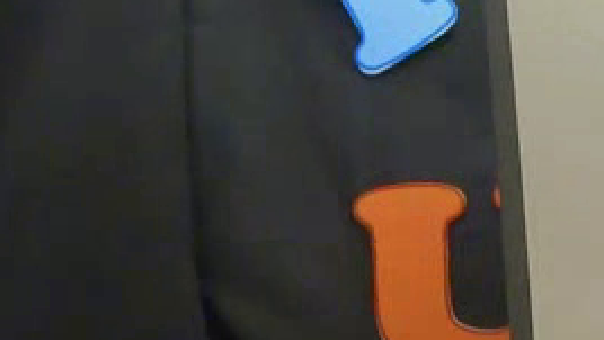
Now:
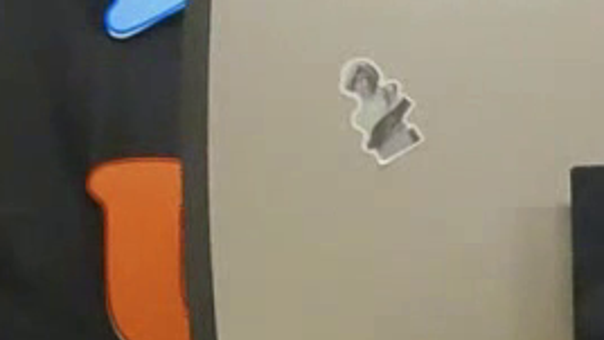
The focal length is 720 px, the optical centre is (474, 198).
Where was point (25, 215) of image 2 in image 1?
[294, 241]
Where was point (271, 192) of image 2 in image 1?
[582, 226]
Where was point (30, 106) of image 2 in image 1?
[292, 141]
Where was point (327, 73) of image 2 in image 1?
out of view
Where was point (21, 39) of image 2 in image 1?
[276, 80]
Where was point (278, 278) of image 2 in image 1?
[590, 297]
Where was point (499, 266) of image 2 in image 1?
out of view
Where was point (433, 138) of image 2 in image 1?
out of view
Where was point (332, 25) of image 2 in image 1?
out of view
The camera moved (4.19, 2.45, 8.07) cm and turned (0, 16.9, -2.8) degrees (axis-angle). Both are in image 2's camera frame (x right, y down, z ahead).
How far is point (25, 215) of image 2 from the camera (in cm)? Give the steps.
Match in image 1: (294, 241)
Lens distortion: too large to triangulate
Depth ≈ 79.7 cm
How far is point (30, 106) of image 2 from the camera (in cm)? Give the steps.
Match in image 1: (292, 141)
Lens distortion: too large to triangulate
Depth ≈ 80.4 cm
